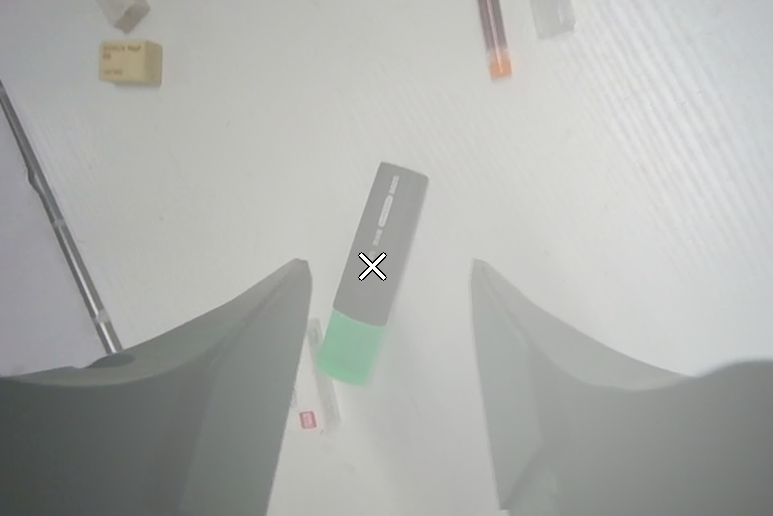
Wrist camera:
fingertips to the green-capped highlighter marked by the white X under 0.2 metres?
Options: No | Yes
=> Yes
